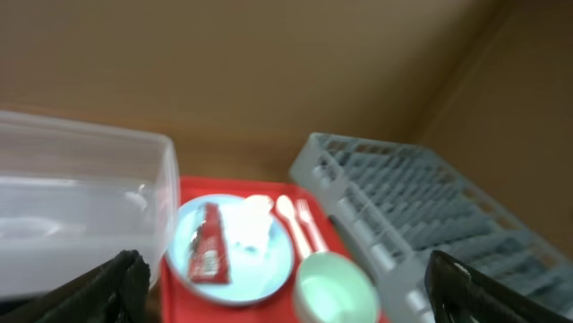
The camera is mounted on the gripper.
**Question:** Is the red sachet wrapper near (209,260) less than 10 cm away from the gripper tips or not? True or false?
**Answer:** False

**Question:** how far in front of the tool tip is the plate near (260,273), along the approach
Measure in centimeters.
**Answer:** Roughly 22.8 cm

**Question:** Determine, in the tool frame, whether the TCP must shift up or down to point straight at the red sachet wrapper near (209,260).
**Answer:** Down

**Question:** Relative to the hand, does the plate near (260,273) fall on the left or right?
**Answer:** Left

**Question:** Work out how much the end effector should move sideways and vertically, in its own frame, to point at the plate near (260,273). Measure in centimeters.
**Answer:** Left by 3.9 cm, down by 24.8 cm

